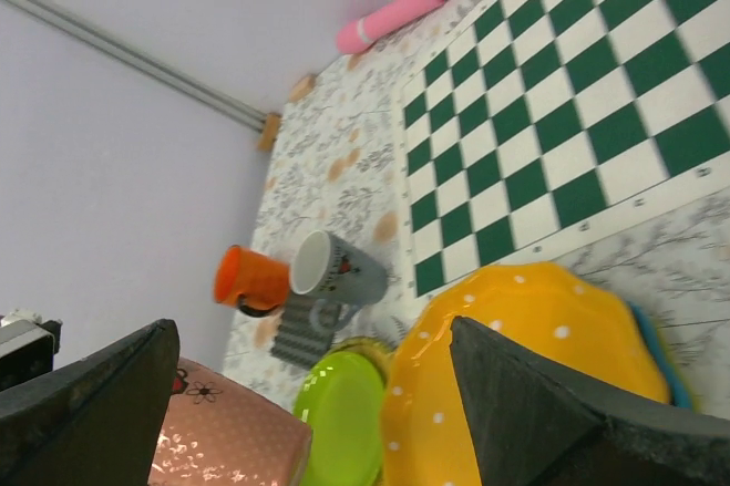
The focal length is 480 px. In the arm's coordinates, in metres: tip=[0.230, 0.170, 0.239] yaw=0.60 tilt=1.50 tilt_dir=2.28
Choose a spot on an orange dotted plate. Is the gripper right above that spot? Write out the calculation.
Orange dotted plate: pixel (561, 316)
Spot straight below the gripper: (665, 434)
Gap right in the image ~ -0.016 m
Gap up in the image ~ 0.068 m
Image right, in the arm's axes = (cos(yaw), sin(yaw)) = (cos(0.60), sin(0.60)) = (0.825, 0.565)
Image up, in the arm's axes = (-sin(yaw), cos(yaw)) = (-0.565, 0.825)
Move = gap right * image right + gap up * image up = -0.016 * (0.825, 0.565) + 0.068 * (-0.565, 0.825) = (-0.052, 0.047) m
New position = tip + move = (0.230, 0.170) + (-0.052, 0.047) = (0.178, 0.217) m
Length of the move = sqrt((-0.052)**2 + 0.047**2) = 0.070 m
Lined up (within 0.02 m)? 0.070 >= 0.02, so no
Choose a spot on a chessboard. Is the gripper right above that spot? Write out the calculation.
Chessboard: pixel (586, 110)
Spot straight below the gripper: (665, 434)
Gap right in the image ~ 0.031 m (measured in the arm's xy plane; from this camera angle, the point appears left of the landing spot)
Gap up in the image ~ 0.240 m
Image right, in the arm's axes = (cos(yaw), sin(yaw)) = (cos(0.60), sin(0.60)) = (0.825, 0.565)
Image up, in the arm's axes = (-sin(yaw), cos(yaw)) = (-0.565, 0.825)
Move = gap right * image right + gap up * image up = 0.031 * (0.825, 0.565) + 0.240 * (-0.565, 0.825) = (-0.110, 0.216) m
New position = tip + move = (0.230, 0.170) + (-0.110, 0.216) = (0.120, 0.386) m
Length of the move = sqrt((-0.110)**2 + 0.216**2) = 0.242 m
Lined up (within 0.02 m)? 0.242 >= 0.02, so no
